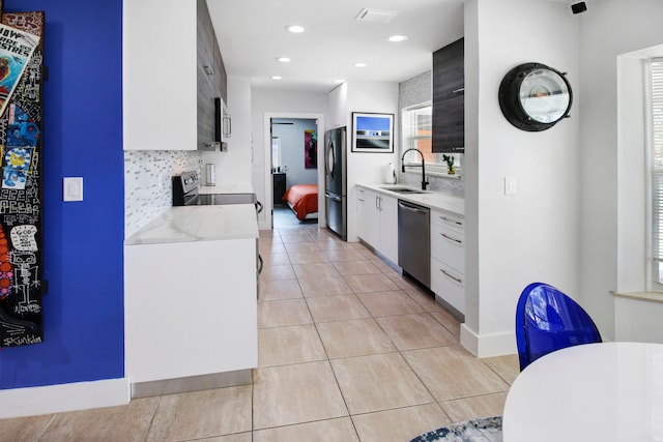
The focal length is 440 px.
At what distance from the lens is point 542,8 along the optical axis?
2736 mm

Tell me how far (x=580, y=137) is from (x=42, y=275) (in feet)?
10.3

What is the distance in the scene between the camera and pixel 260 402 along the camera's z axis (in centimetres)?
226

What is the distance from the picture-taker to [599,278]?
2768 millimetres

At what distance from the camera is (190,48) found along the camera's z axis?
2234mm

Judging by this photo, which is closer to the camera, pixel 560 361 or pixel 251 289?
pixel 560 361

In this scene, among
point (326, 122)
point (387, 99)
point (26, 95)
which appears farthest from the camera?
point (326, 122)

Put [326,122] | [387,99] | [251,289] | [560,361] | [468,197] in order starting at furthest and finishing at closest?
[326,122] → [387,99] → [468,197] → [251,289] → [560,361]

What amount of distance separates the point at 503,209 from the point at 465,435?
162cm

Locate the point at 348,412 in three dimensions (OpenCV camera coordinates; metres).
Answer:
(0.08, 0.95, 2.17)

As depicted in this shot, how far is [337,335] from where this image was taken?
3105 mm

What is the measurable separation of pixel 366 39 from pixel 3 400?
11.6 feet

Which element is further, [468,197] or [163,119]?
[468,197]

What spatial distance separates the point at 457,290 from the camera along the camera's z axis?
336cm

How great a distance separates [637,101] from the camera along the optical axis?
2.56 metres

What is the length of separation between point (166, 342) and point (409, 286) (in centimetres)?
261

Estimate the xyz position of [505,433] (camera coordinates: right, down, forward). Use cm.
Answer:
(34, 42, 87)

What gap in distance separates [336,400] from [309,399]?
0.46ft

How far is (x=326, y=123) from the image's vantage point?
7547 millimetres

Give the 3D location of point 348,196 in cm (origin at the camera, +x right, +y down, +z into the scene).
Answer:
(24, -35, 623)

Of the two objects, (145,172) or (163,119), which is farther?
(145,172)

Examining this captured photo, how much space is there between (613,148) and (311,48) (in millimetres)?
2728

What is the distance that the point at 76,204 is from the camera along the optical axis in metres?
2.08
